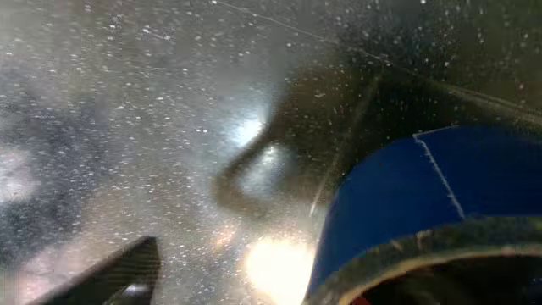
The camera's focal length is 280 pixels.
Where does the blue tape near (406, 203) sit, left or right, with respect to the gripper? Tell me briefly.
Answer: Relative to my fingers, the blue tape near (406, 203) is on my right.
